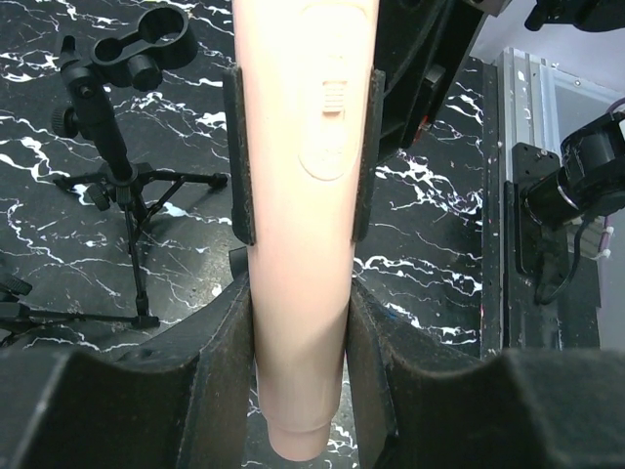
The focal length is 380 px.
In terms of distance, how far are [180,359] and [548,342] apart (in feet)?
1.595

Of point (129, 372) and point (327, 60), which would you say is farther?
point (327, 60)

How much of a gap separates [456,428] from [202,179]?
0.373m

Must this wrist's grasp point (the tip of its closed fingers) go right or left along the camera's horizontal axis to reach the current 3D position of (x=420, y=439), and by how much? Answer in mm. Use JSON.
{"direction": "right", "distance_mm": 19}

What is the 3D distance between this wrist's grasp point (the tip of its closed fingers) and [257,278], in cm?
3.3

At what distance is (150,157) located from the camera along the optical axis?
16.38 inches

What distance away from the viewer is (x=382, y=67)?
0.152 metres

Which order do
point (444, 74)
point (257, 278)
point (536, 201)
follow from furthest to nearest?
point (536, 201), point (444, 74), point (257, 278)

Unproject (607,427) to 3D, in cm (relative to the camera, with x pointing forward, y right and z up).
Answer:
(3.0, 2.4, -1.5)

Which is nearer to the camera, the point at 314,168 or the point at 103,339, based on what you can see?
the point at 314,168

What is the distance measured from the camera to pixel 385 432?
0.218 ft

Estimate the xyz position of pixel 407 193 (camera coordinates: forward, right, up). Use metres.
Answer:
(0.470, 0.126, 0.054)

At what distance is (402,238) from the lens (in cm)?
44.5

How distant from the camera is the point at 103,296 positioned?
35.4 centimetres

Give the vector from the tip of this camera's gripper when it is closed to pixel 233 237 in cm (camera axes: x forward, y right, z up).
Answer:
(25.2, -7.3, 1.8)

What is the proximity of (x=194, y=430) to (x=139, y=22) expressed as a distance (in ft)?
0.716

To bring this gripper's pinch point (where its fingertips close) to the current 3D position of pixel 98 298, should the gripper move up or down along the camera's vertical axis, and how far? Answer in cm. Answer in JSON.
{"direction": "down", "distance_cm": 3.8}

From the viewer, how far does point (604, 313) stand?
0.466 m

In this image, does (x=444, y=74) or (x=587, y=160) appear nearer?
(x=444, y=74)

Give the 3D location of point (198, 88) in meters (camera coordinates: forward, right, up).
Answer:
(0.463, -0.130, 0.181)

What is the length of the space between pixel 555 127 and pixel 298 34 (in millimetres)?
633

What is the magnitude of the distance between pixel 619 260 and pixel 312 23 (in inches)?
23.52

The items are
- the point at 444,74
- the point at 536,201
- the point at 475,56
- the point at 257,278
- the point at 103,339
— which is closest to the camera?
the point at 257,278

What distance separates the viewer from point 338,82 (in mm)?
91

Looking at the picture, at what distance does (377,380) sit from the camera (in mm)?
73

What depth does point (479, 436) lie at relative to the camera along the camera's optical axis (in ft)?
0.127

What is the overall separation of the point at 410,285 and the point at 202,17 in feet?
1.443
